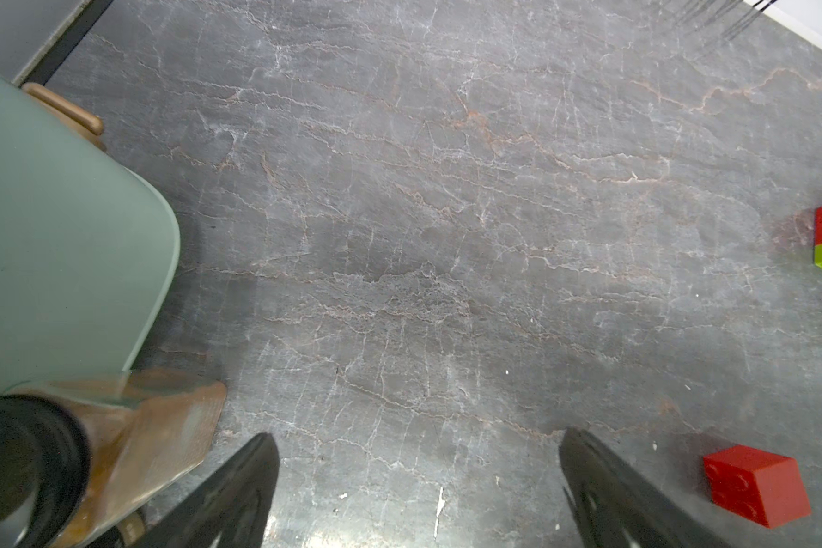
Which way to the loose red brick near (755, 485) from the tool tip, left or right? Right.
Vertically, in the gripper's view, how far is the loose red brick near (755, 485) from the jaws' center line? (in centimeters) Down: 11.8 cm.
